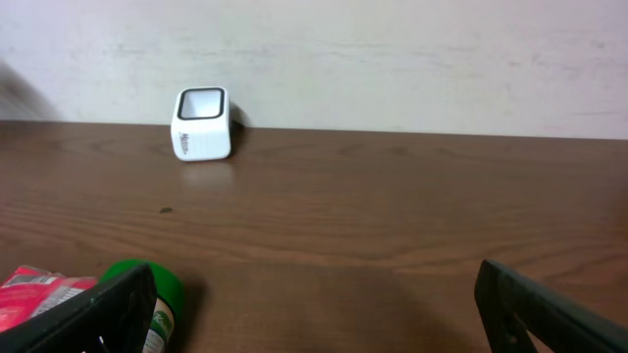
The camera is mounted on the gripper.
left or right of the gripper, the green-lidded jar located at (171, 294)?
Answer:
Left.
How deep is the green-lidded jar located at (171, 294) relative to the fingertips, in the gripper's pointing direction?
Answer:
Approx. 4.4 inches.
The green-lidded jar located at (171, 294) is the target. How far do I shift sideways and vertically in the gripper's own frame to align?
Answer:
Left: 4.3 inches and down: 4.5 inches.
